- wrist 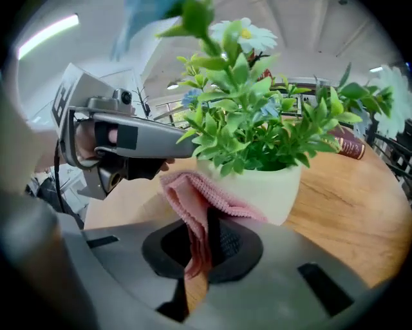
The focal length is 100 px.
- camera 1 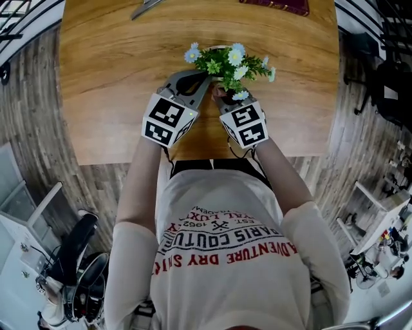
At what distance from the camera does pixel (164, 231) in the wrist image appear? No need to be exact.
61 millimetres
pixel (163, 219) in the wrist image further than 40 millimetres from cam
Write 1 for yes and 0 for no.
1
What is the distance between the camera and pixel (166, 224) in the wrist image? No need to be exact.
69 millimetres
